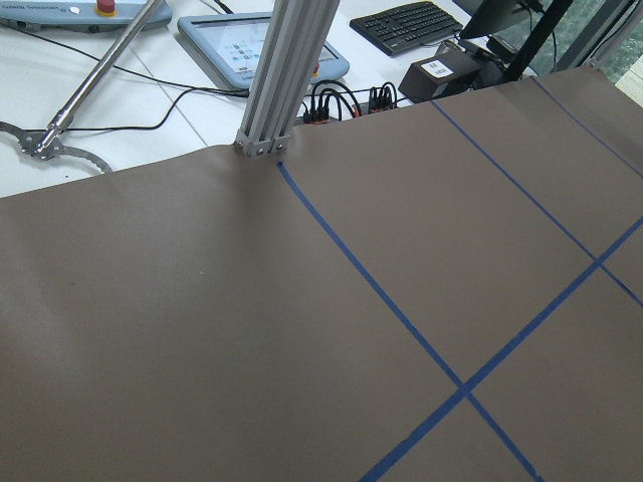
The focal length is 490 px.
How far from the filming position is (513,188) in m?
0.80

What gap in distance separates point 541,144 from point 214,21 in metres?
0.67

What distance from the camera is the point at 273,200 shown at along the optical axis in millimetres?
592

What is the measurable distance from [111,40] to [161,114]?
19.3 cm

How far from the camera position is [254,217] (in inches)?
22.25

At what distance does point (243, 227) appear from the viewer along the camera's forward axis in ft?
1.80

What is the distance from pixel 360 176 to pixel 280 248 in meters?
0.19

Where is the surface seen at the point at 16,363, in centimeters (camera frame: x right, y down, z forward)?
(-27.0, 9.7, 38.4)

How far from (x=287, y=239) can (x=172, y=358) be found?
18.9 centimetres

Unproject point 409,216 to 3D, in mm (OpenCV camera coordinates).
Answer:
(72, -34, 664)

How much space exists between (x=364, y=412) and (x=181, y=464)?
168mm

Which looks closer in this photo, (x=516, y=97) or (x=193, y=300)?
(x=193, y=300)

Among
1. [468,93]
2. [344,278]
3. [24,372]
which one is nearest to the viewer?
[24,372]

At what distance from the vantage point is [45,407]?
0.37 meters

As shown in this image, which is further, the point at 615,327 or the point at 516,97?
the point at 516,97

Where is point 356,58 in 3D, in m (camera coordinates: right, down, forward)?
(0.000, -0.413, 1.097)

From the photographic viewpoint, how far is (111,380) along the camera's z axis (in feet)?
1.32

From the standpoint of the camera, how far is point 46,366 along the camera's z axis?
391 millimetres

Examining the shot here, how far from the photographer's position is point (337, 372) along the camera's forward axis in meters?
0.48

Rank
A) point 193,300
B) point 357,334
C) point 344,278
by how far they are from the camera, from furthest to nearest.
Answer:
point 344,278
point 357,334
point 193,300

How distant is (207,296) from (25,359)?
156mm

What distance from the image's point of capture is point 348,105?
89.9cm

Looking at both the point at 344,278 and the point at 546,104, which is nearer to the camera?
the point at 344,278
